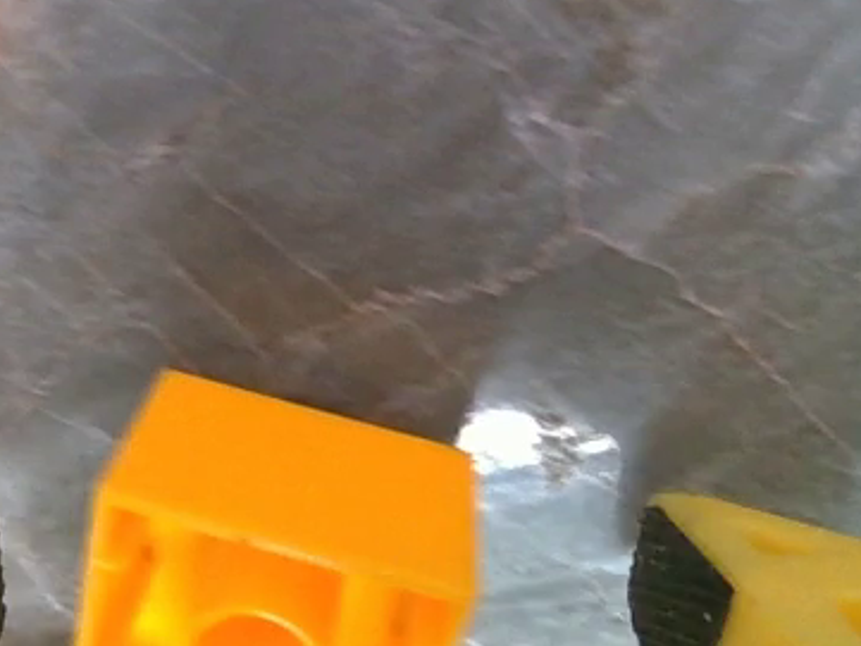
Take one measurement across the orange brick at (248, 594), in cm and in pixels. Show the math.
Actual span ≈ 3.1 cm
Edge pixels: (86, 563), (461, 635)
Apparent span = √((461 − 86)² + (635 − 563)²) = 382 px
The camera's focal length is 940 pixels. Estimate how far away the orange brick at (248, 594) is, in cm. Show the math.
Distance = focal length × actual span / apparent span = 940 × 3.1 / 382 = 7.6 cm
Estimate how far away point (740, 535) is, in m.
0.080
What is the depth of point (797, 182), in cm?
8.1
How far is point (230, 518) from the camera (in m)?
0.074
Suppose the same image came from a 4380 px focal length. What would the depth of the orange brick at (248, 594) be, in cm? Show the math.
Distance = focal length × actual span / apparent span = 4380 × 3.1 / 382 = 35.5 cm
